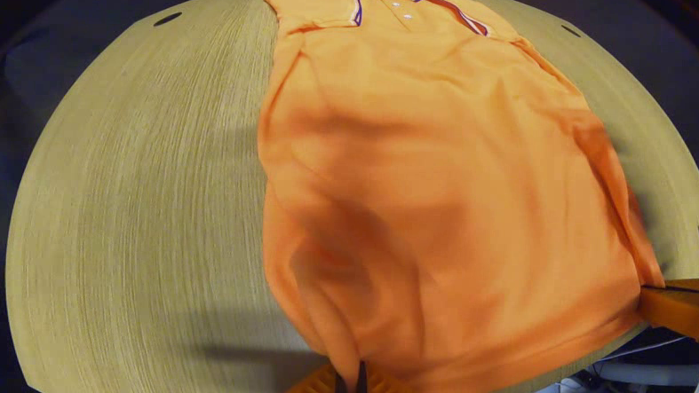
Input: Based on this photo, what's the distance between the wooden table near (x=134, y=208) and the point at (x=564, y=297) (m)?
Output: 0.294m
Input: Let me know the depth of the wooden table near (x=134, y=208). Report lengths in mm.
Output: 154mm
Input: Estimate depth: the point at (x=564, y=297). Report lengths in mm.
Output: 133mm
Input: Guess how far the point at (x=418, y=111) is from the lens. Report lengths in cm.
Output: 18.3cm
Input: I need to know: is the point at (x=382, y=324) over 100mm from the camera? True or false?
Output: true
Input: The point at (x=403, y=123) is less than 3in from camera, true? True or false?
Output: false
